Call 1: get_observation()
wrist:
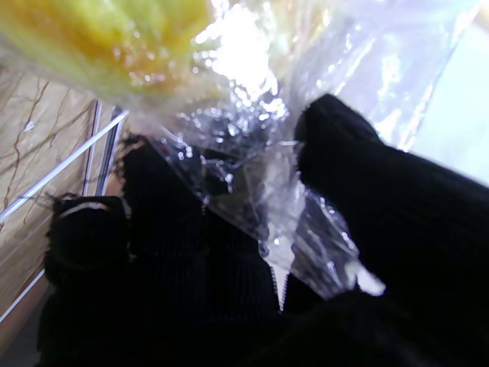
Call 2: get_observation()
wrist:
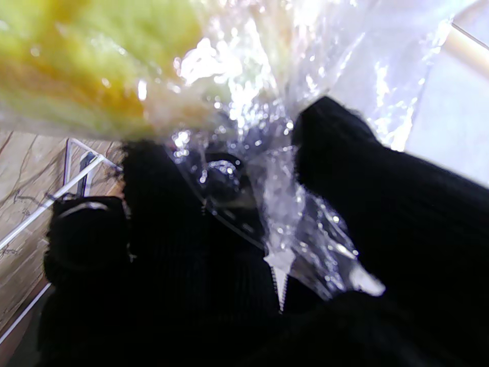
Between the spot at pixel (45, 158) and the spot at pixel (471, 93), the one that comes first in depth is the spot at pixel (45, 158).
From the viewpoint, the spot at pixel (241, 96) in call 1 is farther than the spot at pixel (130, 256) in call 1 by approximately 2.0cm.
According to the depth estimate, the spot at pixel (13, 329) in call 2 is 34.9cm from the camera.
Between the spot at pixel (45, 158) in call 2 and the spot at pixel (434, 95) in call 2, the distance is 85.4cm.
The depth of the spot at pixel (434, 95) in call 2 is 74.3cm.
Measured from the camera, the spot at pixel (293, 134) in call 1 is 10.4cm away.
